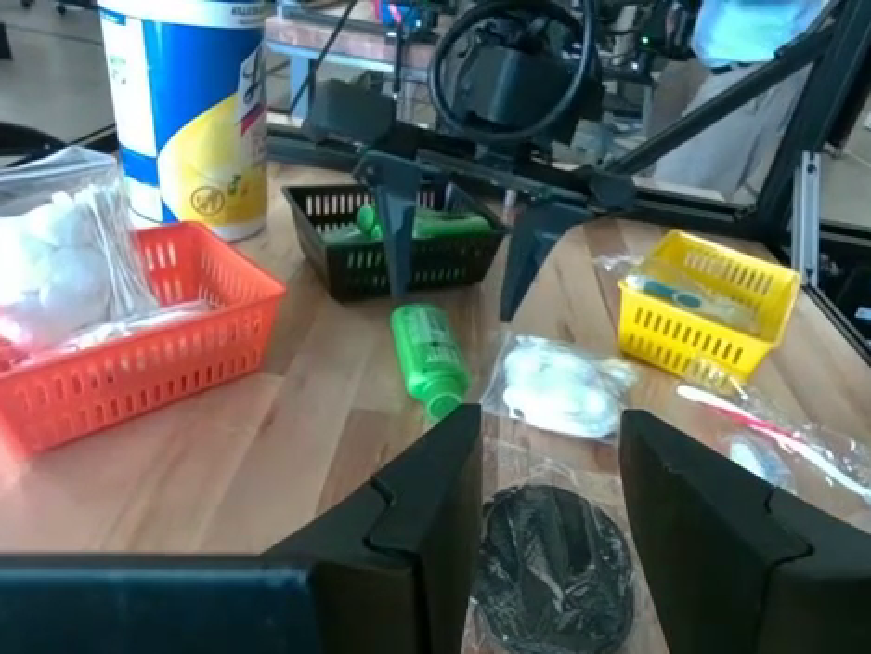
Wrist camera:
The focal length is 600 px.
Left or right of the gripper: the green bottle at [433, 372]?
(A) right
(B) left
(B)
Give the depth of the green bottle at [433, 372] relative to the camera.
(A) 14 inches
(B) 6 inches
(A)
